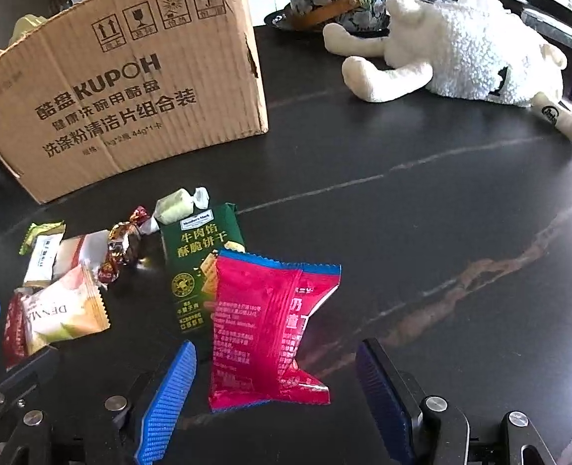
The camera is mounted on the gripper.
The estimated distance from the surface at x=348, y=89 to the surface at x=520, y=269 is 8.9 inches.
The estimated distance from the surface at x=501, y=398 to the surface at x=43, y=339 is 10.5 inches.
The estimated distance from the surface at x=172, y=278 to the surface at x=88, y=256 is 3.0 inches.
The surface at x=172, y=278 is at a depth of 6.3 inches.
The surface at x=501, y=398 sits 4.4 inches from the camera.
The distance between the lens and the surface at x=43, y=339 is 5.3 inches.
